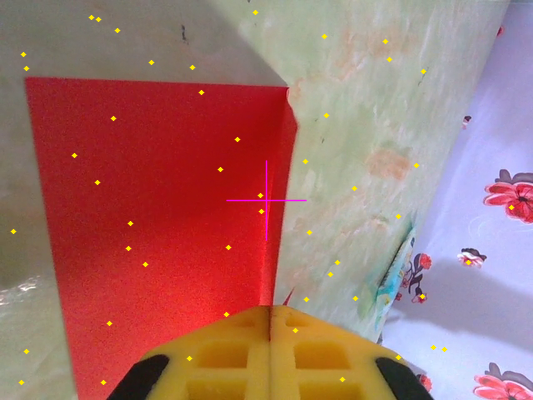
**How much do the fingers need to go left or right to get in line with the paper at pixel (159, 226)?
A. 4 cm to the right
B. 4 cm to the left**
B. 4 cm to the left

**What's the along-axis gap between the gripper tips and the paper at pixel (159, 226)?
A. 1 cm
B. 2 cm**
B. 2 cm

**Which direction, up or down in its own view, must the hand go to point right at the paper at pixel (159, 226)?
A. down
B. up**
B. up

